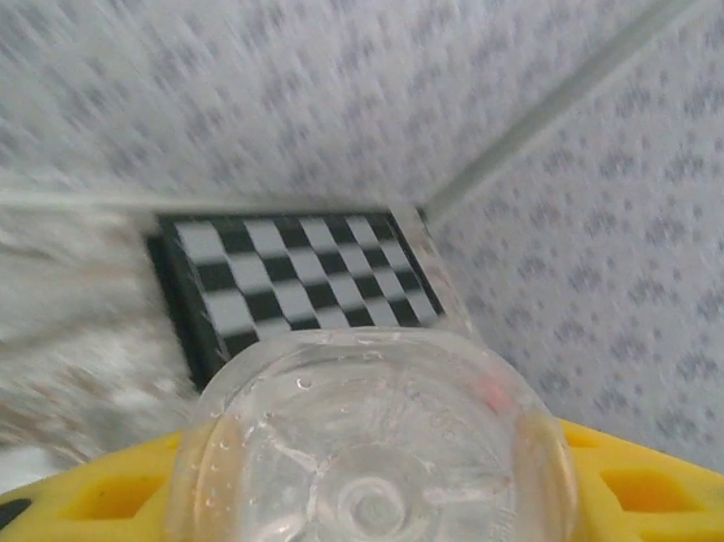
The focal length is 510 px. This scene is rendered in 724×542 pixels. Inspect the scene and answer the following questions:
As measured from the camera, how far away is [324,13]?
1.512 ft

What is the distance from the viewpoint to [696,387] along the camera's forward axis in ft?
2.18

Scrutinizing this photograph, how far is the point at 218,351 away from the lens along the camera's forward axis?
46.9 centimetres

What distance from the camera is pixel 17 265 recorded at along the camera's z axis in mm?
441

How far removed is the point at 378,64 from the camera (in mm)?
552

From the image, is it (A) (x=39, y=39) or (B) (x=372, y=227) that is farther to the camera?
(B) (x=372, y=227)

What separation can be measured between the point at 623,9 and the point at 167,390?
2.326 ft

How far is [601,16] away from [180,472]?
0.75 meters

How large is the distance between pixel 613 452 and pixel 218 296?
1.510ft

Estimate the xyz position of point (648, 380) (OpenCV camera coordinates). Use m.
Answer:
(0.401, 0.154, 0.706)

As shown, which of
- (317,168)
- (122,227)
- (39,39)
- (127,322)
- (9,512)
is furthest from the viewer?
(317,168)

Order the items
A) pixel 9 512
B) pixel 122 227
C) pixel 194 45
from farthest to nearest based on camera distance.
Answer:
pixel 122 227, pixel 194 45, pixel 9 512

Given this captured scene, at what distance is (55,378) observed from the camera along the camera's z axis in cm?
41.4

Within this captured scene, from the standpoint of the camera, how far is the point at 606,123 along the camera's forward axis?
0.72 meters

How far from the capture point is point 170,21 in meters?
0.41

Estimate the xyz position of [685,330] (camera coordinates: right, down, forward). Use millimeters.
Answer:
(432, 80, 669)

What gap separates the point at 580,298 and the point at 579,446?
75.2cm

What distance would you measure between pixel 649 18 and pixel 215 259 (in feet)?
2.09

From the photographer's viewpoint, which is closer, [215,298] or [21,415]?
[21,415]

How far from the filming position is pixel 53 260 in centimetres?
46.2

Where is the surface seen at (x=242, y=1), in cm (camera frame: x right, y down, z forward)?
(-10.0, -22.5, 41.7)

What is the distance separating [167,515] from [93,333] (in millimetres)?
444
